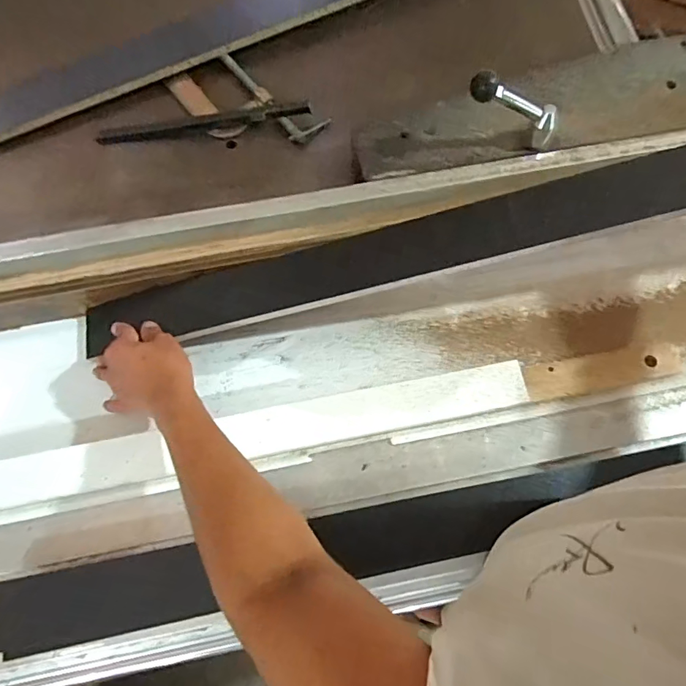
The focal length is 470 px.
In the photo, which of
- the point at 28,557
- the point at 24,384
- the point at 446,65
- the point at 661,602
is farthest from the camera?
the point at 446,65

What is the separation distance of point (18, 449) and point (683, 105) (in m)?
0.923

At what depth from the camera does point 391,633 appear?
0.198 meters

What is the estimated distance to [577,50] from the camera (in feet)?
2.767

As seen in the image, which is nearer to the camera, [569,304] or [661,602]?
[661,602]

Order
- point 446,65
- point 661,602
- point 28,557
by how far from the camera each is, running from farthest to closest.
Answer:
point 446,65
point 28,557
point 661,602

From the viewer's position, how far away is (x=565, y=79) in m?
0.611

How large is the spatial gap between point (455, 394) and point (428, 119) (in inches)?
13.90

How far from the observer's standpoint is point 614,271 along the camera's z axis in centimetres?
59.2

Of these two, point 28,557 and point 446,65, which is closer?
point 28,557

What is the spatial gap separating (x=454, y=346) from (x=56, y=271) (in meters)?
0.474

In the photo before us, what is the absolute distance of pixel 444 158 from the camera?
59.1 centimetres

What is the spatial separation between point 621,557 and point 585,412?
1.268 feet

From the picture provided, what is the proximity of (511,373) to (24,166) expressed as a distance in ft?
2.436

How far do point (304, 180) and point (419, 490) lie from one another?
43.9 centimetres

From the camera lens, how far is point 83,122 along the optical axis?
0.706 metres

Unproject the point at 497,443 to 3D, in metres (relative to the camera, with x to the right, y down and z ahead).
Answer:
(0.178, 0.117, 0.526)

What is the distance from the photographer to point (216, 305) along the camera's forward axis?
0.581 meters

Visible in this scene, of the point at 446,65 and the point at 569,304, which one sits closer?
the point at 569,304

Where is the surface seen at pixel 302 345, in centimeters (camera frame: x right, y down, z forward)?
(-4.8, 0.5, 56.5)

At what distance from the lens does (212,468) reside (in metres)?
0.353

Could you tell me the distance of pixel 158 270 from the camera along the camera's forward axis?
0.551m

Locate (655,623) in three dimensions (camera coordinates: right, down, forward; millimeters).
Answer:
(102, 92, 143)
